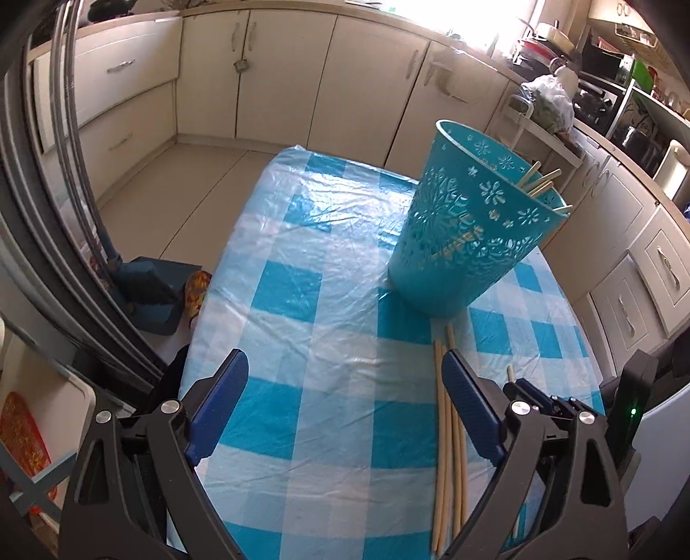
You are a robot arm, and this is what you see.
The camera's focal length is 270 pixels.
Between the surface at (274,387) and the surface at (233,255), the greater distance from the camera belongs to the surface at (233,255).
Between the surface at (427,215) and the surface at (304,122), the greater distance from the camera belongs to the surface at (304,122).
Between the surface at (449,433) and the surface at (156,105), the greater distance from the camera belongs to the surface at (156,105).
